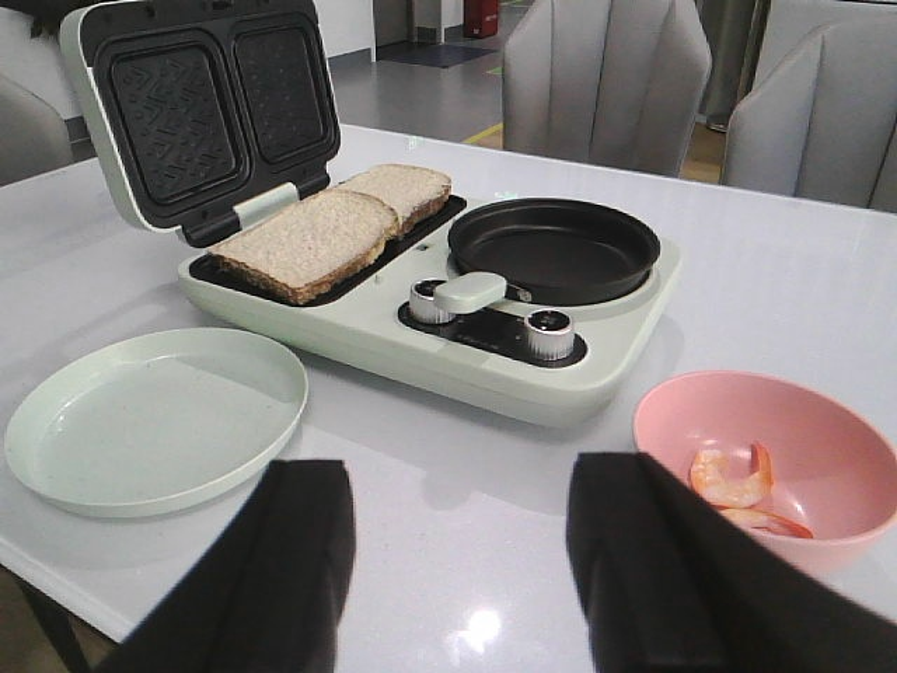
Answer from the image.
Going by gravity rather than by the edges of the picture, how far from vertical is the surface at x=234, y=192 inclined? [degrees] approx. 17°
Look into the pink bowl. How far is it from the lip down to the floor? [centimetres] approx. 4.6 cm
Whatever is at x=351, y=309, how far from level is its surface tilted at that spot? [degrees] approx. 0°
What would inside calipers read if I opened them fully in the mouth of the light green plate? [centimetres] approx. 17.5 cm
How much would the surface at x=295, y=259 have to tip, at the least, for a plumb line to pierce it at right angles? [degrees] approx. 3°
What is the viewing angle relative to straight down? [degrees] approx. 58°
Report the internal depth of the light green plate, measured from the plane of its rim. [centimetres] approx. 1.7 cm
